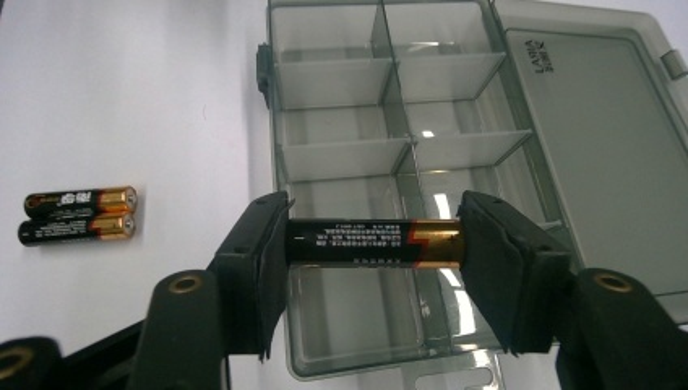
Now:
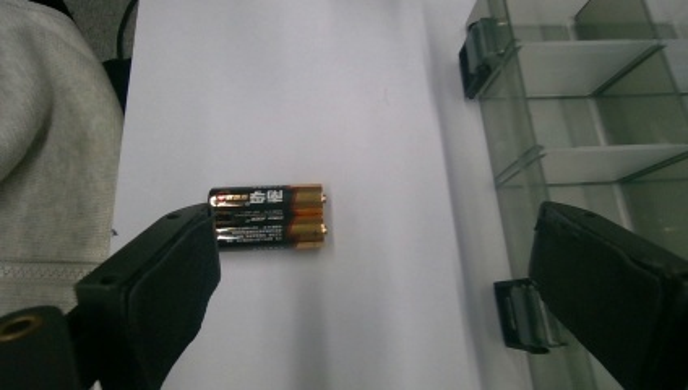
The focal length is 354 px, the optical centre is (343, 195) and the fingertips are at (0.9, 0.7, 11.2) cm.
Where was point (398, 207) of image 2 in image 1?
[203, 202]
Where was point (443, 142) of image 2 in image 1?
[248, 147]
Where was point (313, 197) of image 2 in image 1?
[118, 197]
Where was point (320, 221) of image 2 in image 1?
[120, 216]
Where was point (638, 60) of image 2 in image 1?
[389, 74]
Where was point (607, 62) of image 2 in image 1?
[367, 76]
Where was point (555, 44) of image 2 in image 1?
[311, 63]
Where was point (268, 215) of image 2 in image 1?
[78, 213]
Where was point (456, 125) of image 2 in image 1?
[261, 133]
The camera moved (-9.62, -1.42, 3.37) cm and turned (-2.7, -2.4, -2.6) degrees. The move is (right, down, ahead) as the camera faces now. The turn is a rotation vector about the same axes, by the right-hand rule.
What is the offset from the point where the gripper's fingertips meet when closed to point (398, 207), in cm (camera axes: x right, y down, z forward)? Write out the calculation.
Same point in image 1: (203, 202)
Lens distortion: small
Corrected for the turn = (203, 202) rotated by (2.7, 2.4, 2.6) degrees = (220, 179)
Shift in x = 220 − 398 = -178 px
Pixels from centre = 220 − 343 = -123 px
Depth = (focal length × move right − pixels from centre × move ahead) ÷ shift = (354 × (-9.62) − (-123) × 3.37) ÷ (-178) = (-3405.48 − (-414.51)) ÷ (-178) = -2990.97 ÷ (-178) = 16.8 cm
Right of the camera = (x − centre x) × depth ÷ focal length = (398 − 343) × 16.8 ÷ 354 = 2.6 cm
Down from the camera = (y − centre y) × depth ÷ focal length = (207 − 195) × 16.8 ÷ 354 = 0.6 cm
From the fingertips = (right, down, depth) − fingertips = (2.6, 0.6, 16.8) − (0.9, 0.7, 11.2) = (1.7, -0.1, 5.6) cm
If I closed now, would that point be between the fingertips? no
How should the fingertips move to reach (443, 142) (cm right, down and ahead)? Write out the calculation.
Same point in image 1: (248, 147)
Lens distortion: small
Corrected for the turn = (248, 147) rotated by (2.7, 2.4, 2.6) degrees = (266, 127)
Shift in x = 266 − 443 = -177 px
Pixels from centre = 266 − 343 = -77 px
Depth = (focal length × move right − pixels from centre × move ahead) ÷ shift = (354 × (-9.62) − (-77) × 3.37) ÷ (-177) = (-3405.48 − (-259.49)) ÷ (-177) = -3145.99 ÷ (-177) = 17.8 cm
Right of the camera = (x − centre x) × depth ÷ focal length = (443 − 343) × 17.8 ÷ 354 = 5.0 cm
Down from the camera = (y − centre y) × depth ÷ focal length = (142 − 195) × 17.8 ÷ 354 = -2.7 cm
From the fingertips = (right, down, depth) − fingertips = (5.0, -2.7, 17.8) − (0.9, 0.7, 11.2) = (4.1, -3.4, 6.6) cm
If I closed now, would that point be between the fingertips? no
